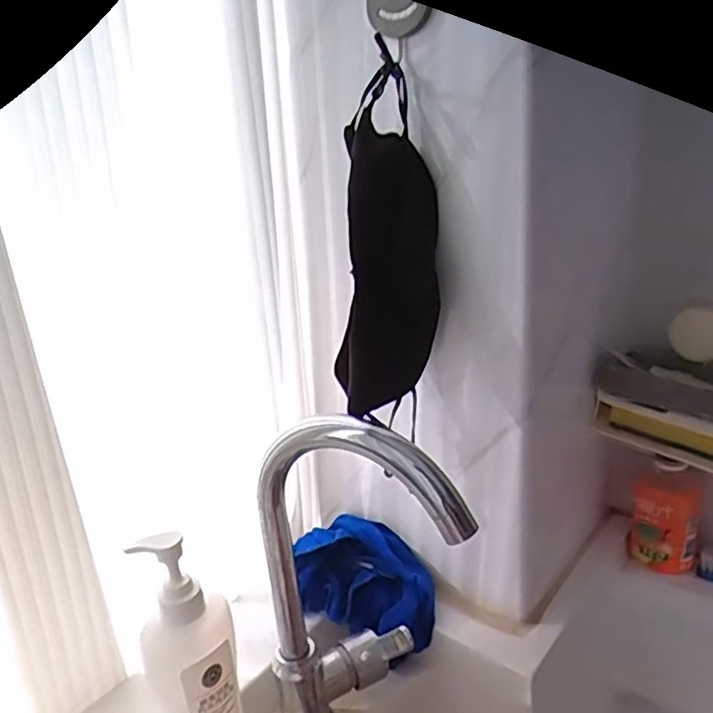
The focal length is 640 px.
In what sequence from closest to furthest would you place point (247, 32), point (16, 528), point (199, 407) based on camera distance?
1. point (16, 528)
2. point (247, 32)
3. point (199, 407)

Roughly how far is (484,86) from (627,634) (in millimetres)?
579

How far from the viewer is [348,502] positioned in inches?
29.40

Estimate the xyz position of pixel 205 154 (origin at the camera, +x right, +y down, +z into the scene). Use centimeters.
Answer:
(-14.0, -18.8, 59.1)

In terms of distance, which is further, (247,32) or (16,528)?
(247,32)

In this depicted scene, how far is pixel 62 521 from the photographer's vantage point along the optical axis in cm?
49.6

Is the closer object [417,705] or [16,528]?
[16,528]

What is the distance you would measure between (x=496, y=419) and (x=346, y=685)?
0.27 m

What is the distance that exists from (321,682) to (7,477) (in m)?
0.31

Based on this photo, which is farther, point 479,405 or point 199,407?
point 199,407

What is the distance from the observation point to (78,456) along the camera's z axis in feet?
2.35

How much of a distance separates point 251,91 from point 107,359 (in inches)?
13.05

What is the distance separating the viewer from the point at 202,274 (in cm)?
64.1

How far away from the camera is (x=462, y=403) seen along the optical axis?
58.4cm

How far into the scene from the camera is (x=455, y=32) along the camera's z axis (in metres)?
0.48

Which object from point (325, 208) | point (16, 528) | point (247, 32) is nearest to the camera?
point (16, 528)

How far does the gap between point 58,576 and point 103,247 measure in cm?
32.7

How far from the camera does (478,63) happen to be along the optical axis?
1.550 ft

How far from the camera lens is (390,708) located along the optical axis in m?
0.76

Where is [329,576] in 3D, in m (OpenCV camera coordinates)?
(-0.027, 0.220, 0.635)

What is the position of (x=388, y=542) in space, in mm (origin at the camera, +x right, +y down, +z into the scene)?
(34, 198, 677)

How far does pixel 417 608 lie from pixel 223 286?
1.210ft

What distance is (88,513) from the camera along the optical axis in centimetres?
71.6
